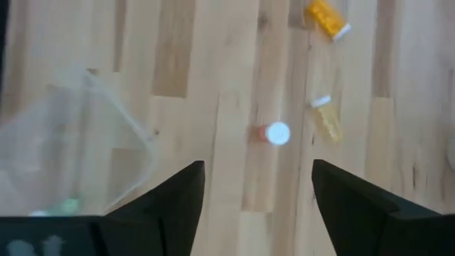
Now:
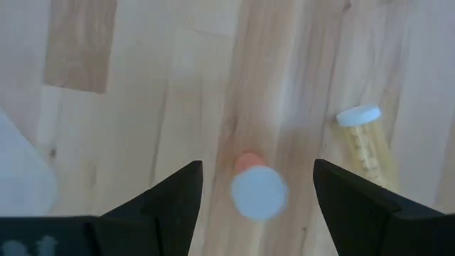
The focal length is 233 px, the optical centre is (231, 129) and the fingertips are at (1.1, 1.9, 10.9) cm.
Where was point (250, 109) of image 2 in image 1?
[264, 103]
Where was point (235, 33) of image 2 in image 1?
[254, 63]
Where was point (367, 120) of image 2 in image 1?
[324, 102]
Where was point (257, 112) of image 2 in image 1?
[268, 105]
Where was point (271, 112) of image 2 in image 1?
[276, 104]
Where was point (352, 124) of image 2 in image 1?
[318, 105]
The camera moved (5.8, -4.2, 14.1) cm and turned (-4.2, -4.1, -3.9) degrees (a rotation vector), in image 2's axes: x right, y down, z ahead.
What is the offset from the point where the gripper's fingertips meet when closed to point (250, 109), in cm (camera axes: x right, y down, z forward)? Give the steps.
In image 1: (264, 103)
Lens distortion: small
With the camera's turn undone = (264, 103) rotated by (4.2, 4.1, 3.9) degrees = (284, 88)
Parallax in x = 284 - 250 = 34 px
Pixels from centre = 284 - 231 = 53 px
Depth = (focal length * move right - pixels from centre * move ahead) / parallax = (233 * 5.8 - 53 * 14.1) / 34 = (1351.4 - 747.3) / 34 = 604.1 / 34 = 17.8 cm
Right of the camera = (x - centre x) * depth / focal length = (250 - 231) * 17.8 / 233 = 1.5 cm
Down from the camera = (y - centre y) * depth / focal length = (109 - 129) * 17.8 / 233 = -1.5 cm
Offset = (right, down, depth) - fingertips = (1.5, -1.5, 17.8) - (1.1, 1.9, 10.9) = (0.4, -3.4, 6.9) cm
Between the fingers? no
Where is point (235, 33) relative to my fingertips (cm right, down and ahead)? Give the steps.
In image 1: (254, 63)
Lens distortion: small
With the camera's turn undone = (254, 63) rotated by (4.2, 4.1, 3.9) degrees = (277, 46)
Parallax in x = 277 - 235 = 42 px
Pixels from centre = 277 - 231 = 46 px
Depth = (focal length * move right - pixels from centre * move ahead) / parallax = (233 * 5.8 - 46 * 14.1) / 42 = (1351.4 - 648.6) / 42 = 702.8 / 42 = 16.7 cm
Right of the camera = (x - centre x) * depth / focal length = (235 - 231) * 16.7 / 233 = 0.3 cm
Down from the camera = (y - centre y) * depth / focal length = (33 - 129) * 16.7 / 233 = -6.9 cm
Offset = (right, down, depth) - fingertips = (0.3, -6.9, 16.7) - (1.1, 1.9, 10.9) = (-0.8, -8.8, 5.8) cm
Between the fingers? no
